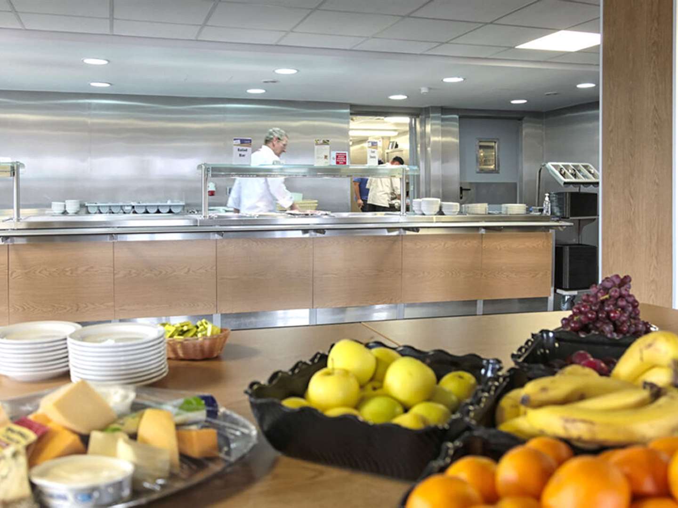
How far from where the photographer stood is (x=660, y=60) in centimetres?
369

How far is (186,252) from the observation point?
4.64m

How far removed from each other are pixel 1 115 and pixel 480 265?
560 cm

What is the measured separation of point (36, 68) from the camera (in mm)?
6370

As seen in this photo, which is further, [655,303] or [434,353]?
[655,303]

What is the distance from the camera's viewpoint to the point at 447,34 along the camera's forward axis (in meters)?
5.48

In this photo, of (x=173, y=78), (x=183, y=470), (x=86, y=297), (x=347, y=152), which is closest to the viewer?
(x=183, y=470)

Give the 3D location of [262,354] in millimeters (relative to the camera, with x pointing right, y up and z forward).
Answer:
(-177, -233, 1595)

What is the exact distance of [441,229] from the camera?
17.6ft

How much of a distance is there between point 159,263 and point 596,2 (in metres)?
3.40

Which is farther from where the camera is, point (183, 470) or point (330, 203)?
point (330, 203)

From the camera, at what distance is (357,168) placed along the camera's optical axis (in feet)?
15.6

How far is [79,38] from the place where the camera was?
5.31 metres

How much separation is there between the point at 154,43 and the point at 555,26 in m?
3.13

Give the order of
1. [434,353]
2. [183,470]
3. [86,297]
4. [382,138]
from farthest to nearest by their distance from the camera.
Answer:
[382,138] > [86,297] > [434,353] > [183,470]

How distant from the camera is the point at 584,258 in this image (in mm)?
6758

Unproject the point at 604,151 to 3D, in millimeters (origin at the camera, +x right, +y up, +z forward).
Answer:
(1552, 598, 4029)

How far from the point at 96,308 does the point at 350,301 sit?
69.7 inches

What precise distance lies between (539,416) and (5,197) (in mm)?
8030

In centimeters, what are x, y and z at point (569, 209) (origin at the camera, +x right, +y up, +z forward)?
(226, 44, 680)

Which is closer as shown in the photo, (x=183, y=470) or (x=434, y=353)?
(x=183, y=470)

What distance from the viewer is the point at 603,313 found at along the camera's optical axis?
164 cm

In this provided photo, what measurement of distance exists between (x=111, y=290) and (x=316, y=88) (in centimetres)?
396
